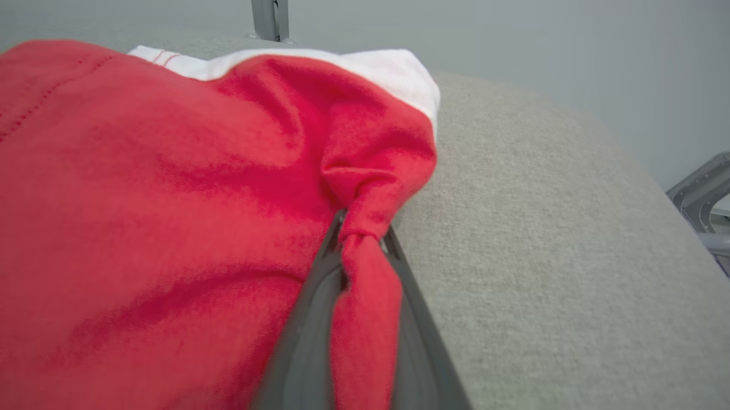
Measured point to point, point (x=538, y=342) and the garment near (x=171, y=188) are 0.157 meters apart.
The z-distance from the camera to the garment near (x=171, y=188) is 0.107 meters.
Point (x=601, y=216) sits 0.163 meters from the camera.
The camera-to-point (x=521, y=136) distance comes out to 0.203 meters.
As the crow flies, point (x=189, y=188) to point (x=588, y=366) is 0.174 meters.
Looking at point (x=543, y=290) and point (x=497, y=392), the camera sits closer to point (x=497, y=392).
